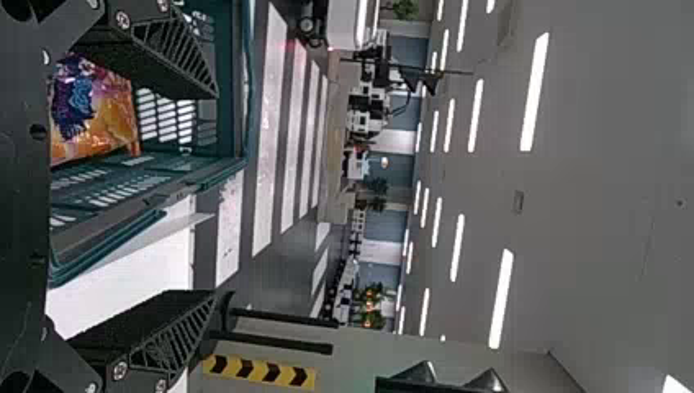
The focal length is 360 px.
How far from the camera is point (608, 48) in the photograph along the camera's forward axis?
2.701 m

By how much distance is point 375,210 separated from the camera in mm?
12124

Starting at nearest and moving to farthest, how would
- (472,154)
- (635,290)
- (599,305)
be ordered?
1. (635,290)
2. (599,305)
3. (472,154)

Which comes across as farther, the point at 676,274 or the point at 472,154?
the point at 472,154

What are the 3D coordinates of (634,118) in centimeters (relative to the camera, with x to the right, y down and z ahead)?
(190.1, -50.5, 232.9)

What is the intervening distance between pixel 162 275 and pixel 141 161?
0.743 feet

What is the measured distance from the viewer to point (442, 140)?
908.0 centimetres

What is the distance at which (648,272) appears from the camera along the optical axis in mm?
2053

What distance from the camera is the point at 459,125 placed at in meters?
7.533

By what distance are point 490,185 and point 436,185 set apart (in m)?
4.284

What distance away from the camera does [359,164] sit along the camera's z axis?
9.340 meters

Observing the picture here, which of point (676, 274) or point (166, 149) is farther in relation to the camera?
point (676, 274)

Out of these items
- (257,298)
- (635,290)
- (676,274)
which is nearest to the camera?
(676,274)

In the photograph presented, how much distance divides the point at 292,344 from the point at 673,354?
7.041ft

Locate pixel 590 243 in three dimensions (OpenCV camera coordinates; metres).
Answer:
(1.813, 0.362, 2.629)

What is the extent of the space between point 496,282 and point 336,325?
2.496m

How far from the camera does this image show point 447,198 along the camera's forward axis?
782.4 cm

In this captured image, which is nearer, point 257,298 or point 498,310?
point 257,298

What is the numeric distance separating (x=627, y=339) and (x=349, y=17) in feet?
12.149

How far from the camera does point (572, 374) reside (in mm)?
2646

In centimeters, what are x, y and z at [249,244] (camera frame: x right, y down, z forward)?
(-86.4, 44.4, 314.5)

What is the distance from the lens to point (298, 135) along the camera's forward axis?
453.8cm

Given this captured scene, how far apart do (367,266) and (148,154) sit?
1201.3 cm
